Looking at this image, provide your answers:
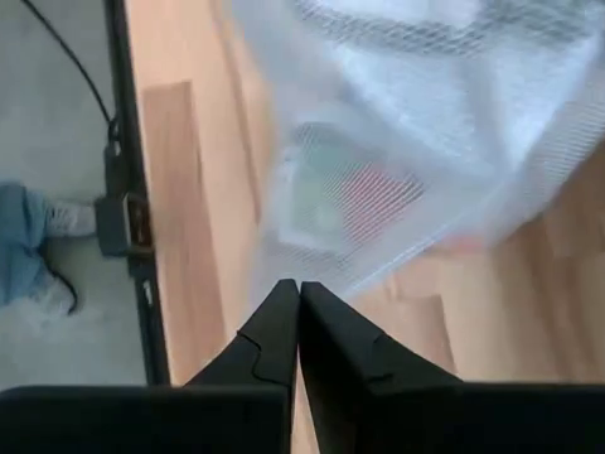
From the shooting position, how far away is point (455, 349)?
333 millimetres

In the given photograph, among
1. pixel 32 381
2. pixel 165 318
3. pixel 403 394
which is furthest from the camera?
pixel 32 381

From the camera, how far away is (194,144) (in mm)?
349

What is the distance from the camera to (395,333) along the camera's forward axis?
13.14 inches

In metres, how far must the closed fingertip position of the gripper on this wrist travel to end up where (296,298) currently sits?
0.019

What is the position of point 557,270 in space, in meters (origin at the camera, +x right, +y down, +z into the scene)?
(0.200, 0.034, 0.342)

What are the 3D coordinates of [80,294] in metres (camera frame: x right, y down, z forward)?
(-0.677, 0.205, 1.173)

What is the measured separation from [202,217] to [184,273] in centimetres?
4.9

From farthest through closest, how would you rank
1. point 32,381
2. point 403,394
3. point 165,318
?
1. point 32,381
2. point 165,318
3. point 403,394

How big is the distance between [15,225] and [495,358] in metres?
1.151

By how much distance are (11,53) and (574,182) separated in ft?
5.216

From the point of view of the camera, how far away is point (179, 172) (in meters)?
0.346

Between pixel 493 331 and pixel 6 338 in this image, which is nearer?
pixel 493 331

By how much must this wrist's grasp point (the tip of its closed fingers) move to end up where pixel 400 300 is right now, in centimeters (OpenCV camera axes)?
(7.8, 4.0, 22.7)

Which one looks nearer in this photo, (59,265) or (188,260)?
(188,260)

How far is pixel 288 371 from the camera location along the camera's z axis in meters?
0.061

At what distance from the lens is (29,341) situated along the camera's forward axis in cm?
115.5

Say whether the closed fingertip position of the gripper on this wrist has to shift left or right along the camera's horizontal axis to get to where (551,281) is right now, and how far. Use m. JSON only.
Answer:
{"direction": "right", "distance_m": 0.196}

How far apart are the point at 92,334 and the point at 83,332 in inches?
1.14

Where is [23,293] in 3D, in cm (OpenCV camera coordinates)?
(-78.1, 18.6, 106.0)

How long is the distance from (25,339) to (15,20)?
105.4 cm

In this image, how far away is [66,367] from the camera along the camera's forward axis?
1.148 meters

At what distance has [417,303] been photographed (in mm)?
336

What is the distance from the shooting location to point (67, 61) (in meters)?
1.252

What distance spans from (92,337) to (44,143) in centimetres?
63.3

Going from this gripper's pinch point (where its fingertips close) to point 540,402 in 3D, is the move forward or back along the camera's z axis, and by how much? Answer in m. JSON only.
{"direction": "back", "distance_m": 0.073}
